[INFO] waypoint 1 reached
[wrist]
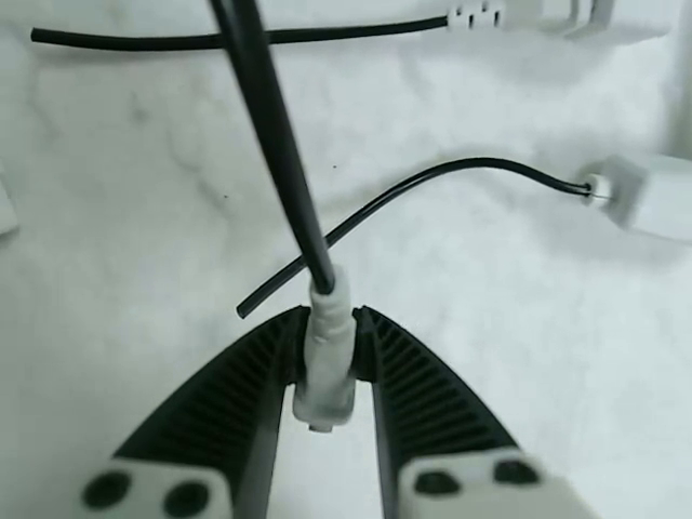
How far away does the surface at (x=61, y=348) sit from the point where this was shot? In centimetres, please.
18.7 cm
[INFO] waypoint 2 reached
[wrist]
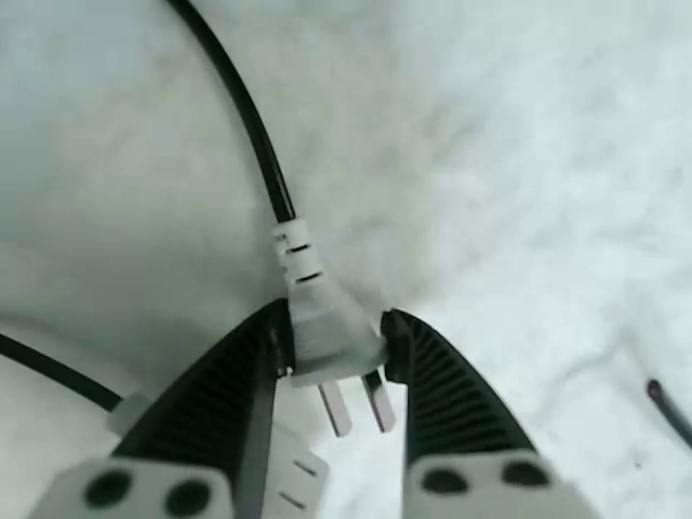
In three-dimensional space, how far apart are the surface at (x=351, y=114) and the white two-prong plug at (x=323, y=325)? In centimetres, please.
5.9 cm
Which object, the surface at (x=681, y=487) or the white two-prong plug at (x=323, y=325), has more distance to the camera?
the surface at (x=681, y=487)
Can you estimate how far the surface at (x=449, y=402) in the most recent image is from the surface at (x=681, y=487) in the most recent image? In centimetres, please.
13.7 cm
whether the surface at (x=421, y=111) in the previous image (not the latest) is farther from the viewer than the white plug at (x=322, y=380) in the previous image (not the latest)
yes
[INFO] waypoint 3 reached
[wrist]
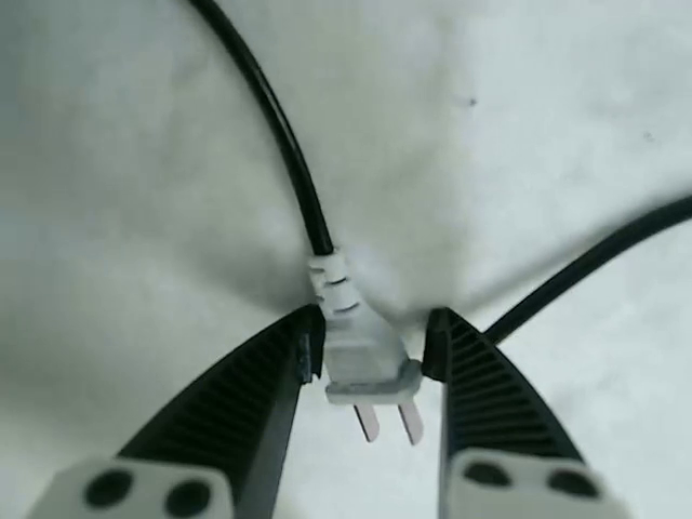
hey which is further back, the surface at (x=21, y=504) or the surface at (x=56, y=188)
the surface at (x=21, y=504)
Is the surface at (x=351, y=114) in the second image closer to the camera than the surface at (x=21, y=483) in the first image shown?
yes
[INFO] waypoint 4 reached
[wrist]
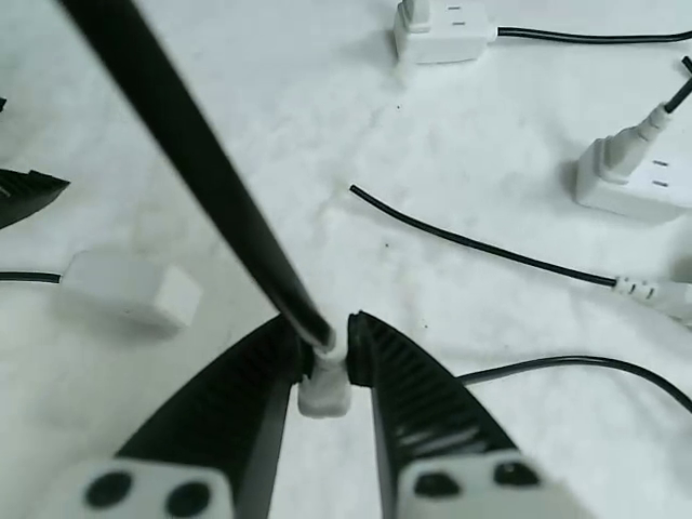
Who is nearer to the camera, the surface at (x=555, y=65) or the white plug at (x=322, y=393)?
the white plug at (x=322, y=393)
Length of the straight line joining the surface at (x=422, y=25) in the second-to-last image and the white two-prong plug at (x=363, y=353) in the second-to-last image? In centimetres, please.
7.4 cm
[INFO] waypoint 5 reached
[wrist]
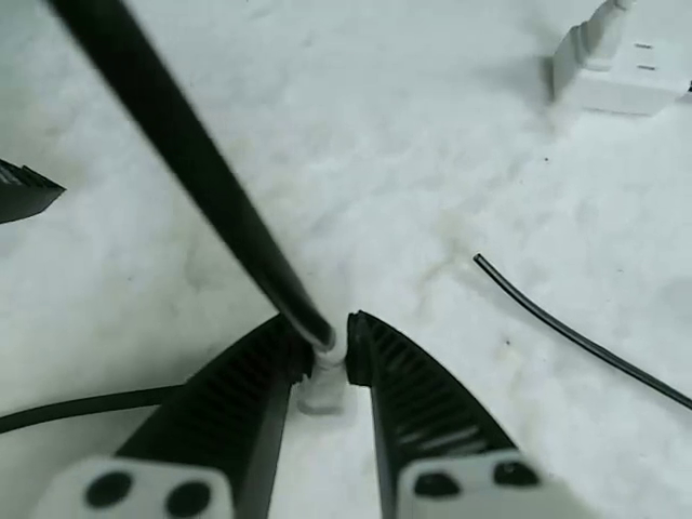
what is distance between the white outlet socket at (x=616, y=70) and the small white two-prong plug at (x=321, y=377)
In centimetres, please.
17.2 cm
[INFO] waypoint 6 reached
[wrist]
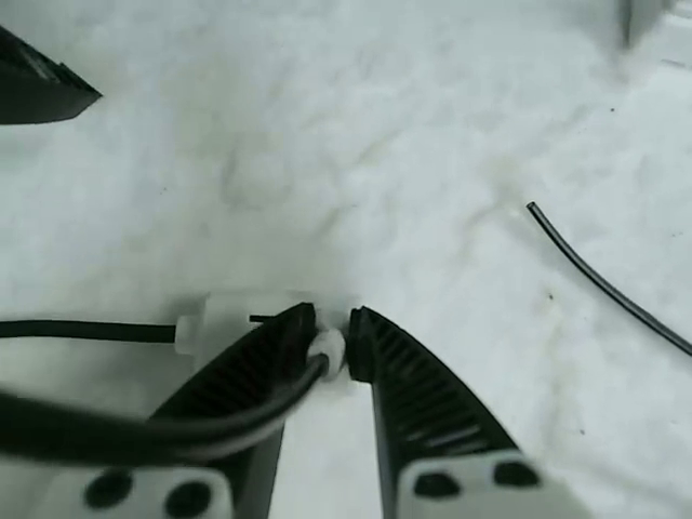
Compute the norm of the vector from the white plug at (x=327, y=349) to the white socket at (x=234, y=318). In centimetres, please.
3.7 cm
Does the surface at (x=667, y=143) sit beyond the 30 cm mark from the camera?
no
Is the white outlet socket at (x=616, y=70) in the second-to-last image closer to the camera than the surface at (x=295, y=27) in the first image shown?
no
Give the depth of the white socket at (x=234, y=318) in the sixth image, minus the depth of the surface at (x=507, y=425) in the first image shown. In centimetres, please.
-3.8 cm
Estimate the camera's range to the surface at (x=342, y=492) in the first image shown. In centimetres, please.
19.7 cm
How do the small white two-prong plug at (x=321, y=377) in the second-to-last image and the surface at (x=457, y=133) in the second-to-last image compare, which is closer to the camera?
the small white two-prong plug at (x=321, y=377) in the second-to-last image
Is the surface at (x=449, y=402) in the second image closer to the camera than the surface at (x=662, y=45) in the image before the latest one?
yes
